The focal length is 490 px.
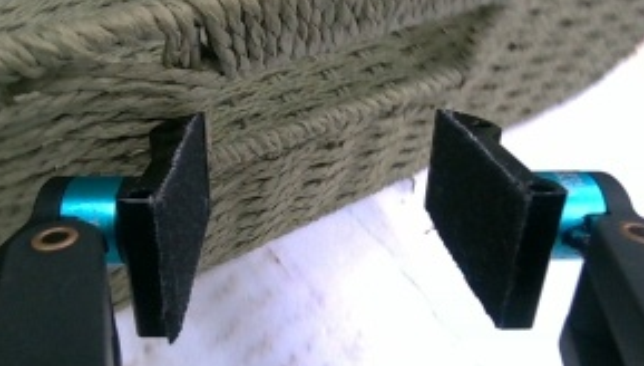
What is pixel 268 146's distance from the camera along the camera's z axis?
0.132 meters

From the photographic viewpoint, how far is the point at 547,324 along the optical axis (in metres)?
0.203

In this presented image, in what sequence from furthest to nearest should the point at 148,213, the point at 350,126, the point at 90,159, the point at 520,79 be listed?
the point at 520,79 > the point at 350,126 > the point at 90,159 > the point at 148,213

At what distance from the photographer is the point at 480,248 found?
96mm

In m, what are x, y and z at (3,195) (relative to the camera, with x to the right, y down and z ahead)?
(-0.062, 0.002, 0.089)

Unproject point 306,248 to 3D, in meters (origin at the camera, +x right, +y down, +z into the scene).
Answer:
(-0.007, 0.026, 0.192)

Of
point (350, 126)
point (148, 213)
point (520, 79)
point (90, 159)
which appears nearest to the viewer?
point (148, 213)

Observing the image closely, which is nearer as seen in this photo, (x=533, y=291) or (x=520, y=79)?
(x=533, y=291)

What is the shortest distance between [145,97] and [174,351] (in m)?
0.104

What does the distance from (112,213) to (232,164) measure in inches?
2.00

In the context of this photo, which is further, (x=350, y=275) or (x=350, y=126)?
(x=350, y=275)

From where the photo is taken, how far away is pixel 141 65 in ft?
0.279

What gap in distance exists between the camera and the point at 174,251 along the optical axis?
0.081 metres

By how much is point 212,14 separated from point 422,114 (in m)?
0.096

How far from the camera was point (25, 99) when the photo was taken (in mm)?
78

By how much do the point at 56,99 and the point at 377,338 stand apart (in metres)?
0.141

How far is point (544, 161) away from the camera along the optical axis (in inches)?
9.62

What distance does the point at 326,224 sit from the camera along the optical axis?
19.8 cm

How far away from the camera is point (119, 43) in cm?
7.9

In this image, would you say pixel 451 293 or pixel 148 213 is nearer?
pixel 148 213

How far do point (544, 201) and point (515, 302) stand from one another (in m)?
0.019

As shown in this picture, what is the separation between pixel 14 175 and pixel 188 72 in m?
0.039

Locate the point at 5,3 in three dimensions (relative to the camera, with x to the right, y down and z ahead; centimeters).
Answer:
(-14.1, -8.0, 20.2)
